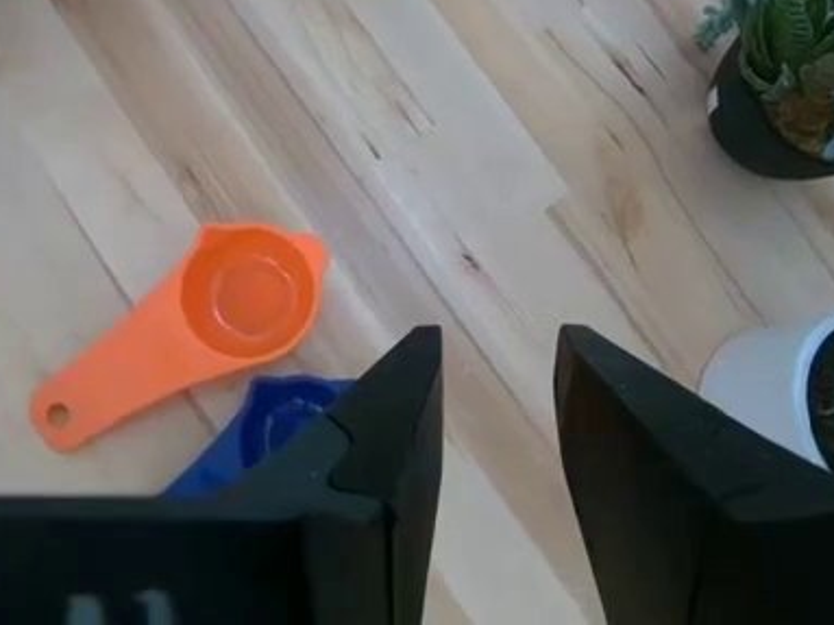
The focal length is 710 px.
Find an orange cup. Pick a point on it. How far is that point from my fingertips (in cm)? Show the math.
Where the fingertips would meet: at (507, 358), depth ≈ 10.9 cm
Orange cup: at (225, 316), depth ≈ 30.7 cm
Forward = object depth − fingertip depth = 30.7 − 10.9 = 19.8 cm
Right of the fingertips ≈ -10.3 cm
Down from the fingertips ≈ 1.6 cm
Total distance = √(forward² + right² + down²) = √(19.8² + (-10.3)² + 1.6²) = 22.4 cm
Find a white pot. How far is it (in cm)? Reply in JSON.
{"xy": [754, 384], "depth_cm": 33.8}
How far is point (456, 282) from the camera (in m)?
0.359
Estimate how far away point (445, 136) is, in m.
0.379
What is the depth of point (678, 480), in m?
0.064
